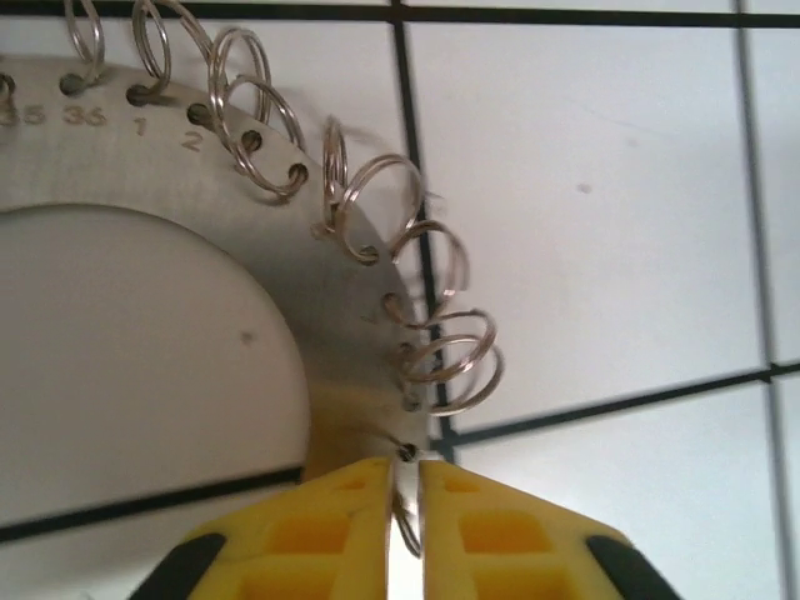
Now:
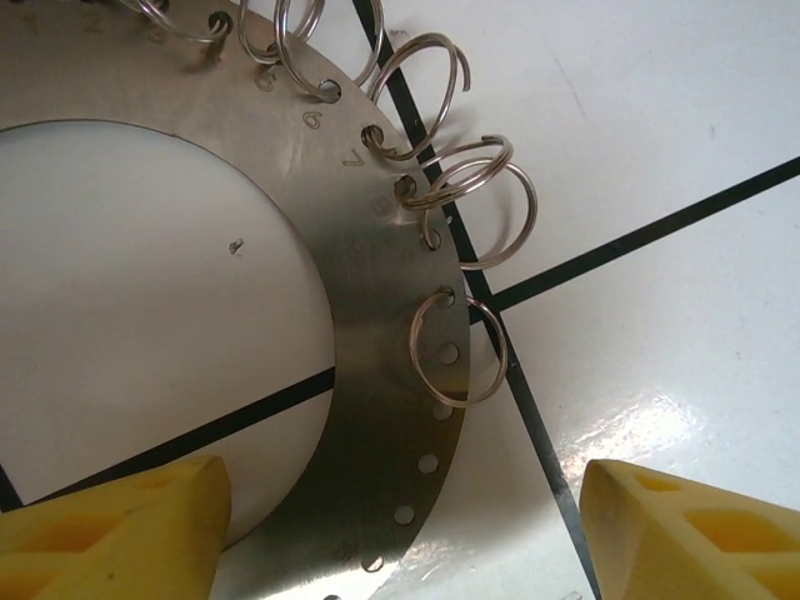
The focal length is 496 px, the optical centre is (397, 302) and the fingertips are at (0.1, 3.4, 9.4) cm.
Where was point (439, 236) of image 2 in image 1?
[417, 397]
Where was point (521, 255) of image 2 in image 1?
[486, 405]
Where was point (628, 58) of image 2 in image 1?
[609, 267]
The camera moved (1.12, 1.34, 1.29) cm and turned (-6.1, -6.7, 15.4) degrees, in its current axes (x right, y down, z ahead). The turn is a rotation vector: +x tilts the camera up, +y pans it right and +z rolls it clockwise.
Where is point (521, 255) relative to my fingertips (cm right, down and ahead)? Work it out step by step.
Match in image 1: (486, 405)
Lens distortion: small
Corrected for the turn = (486, 405) rotated by (6.1, 6.7, -15.4) degrees = (563, 318)
Parallax in y = 318 - 255 = 63 px
Pixels from centre = 318 - 302 = 16 px
Depth = (focal length · move down - pixels from centre · move ahead) / parallax = (496 · 1.34 - 16 · 1.29) / 63 = (664.64 - 20.64) / 63 = 644 / 63 = 10.2 cm
Right of the camera = (x - centre x) · depth / focal length = (521 - 397) · 10.2 / 496 = 2.5 cm
Down from the camera = (y - centre y) · depth / focal length = (255 - 302) · 10.2 / 496 = -1.0 cm
From the fingertips = (right, down, depth) - fingertips = (2.5, -1.0, 10.2) - (0.1, 3.4, 9.4) = (2.4, -4.4, 0.8) cm
If I closed now, would that point be between the fingertips? no
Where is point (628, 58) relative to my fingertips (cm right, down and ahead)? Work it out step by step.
Match in image 1: (609, 267)
Lens distortion: small
Corrected for the turn = (609, 267) rotated by (6.1, 6.7, -15.4) degrees = (660, 142)
Parallax in y = 142 - 58 = 84 px
Pixels from centre = 142 - 302 = -160 px
Depth = (focal length · move down - pixels from centre · move ahead) / parallax = (496 · 1.34 - (-160) · 1.29) / 84 = (664.64 - (-206.4)) / 84 = 871.04 / 84 = 10.4 cm
Right of the camera = (x - centre x) · depth / focal length = (628 - 397) · 10.4 / 496 = 4.8 cm
Down from the camera = (y - centre y) · depth / focal length = (58 - 302) · 10.4 / 496 = -5.1 cm
From the fingertips = (right, down, depth) - fingertips = (4.8, -5.1, 10.4) - (0.1, 3.4, 9.4) = (4.7, -8.5, 1.0) cm
If I closed now, would that point be between the fingertips? no
